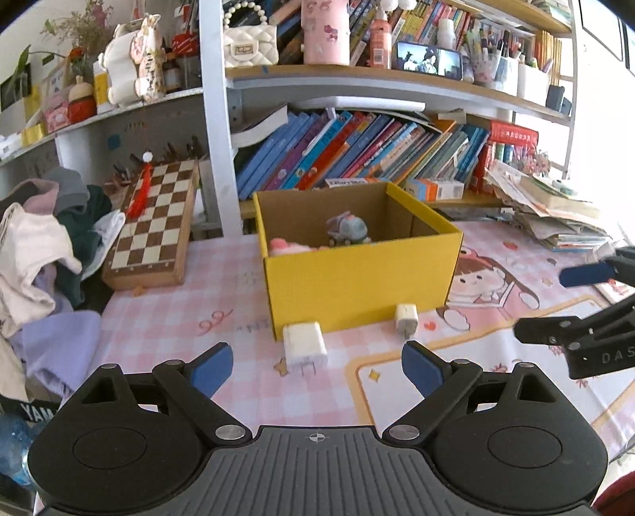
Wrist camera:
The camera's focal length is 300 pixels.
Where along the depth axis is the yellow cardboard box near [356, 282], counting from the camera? It's 325 millimetres away.
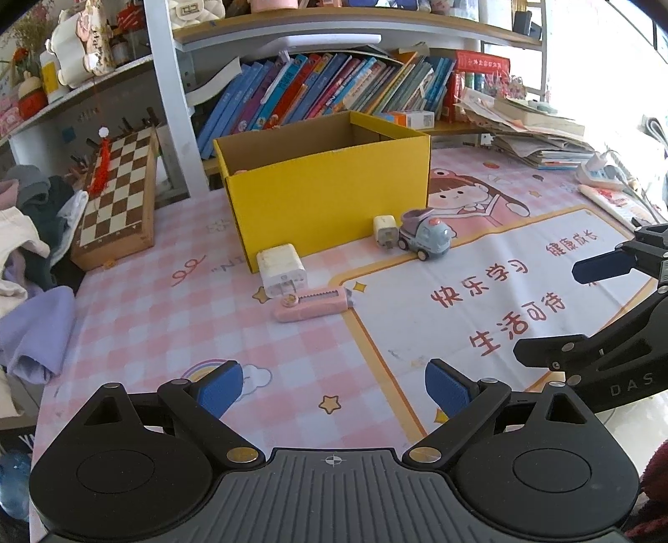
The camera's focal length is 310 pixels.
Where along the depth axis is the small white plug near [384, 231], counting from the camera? It's 348 millimetres away.
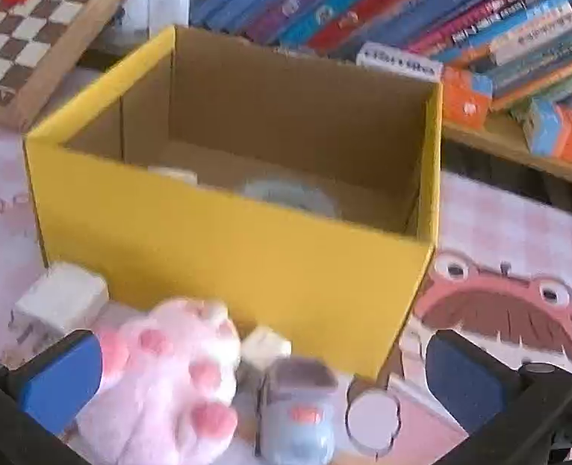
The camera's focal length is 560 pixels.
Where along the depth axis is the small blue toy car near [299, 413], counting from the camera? It's 278 millimetres away.
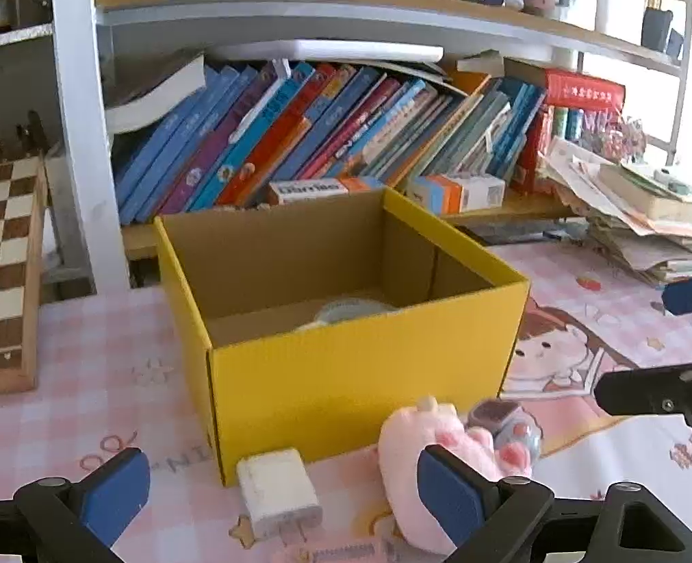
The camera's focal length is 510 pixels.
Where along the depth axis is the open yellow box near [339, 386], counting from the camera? It's 318 millimetres away.
